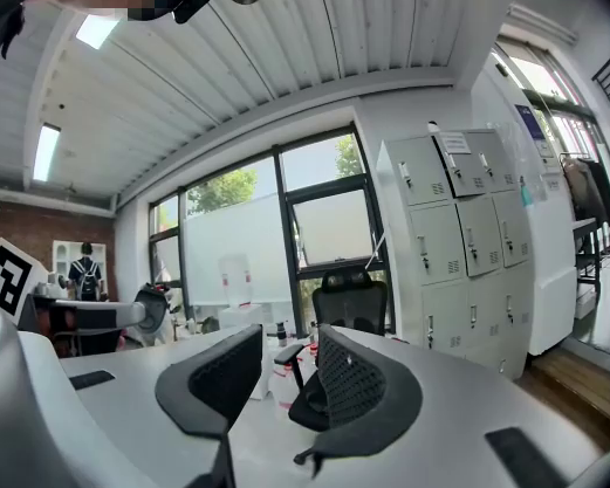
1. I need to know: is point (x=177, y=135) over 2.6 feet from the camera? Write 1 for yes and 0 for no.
1
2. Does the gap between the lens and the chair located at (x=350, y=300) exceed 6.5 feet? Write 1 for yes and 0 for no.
0
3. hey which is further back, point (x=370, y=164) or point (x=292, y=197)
Point (x=292, y=197).
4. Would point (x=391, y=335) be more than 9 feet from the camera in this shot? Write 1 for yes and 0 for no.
0
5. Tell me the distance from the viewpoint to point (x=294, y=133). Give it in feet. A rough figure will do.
6 feet.
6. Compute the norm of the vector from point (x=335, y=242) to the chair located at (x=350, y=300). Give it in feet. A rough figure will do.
3 feet.
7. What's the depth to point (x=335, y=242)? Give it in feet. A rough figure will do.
6 feet.
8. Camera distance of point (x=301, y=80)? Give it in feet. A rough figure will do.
5 feet.
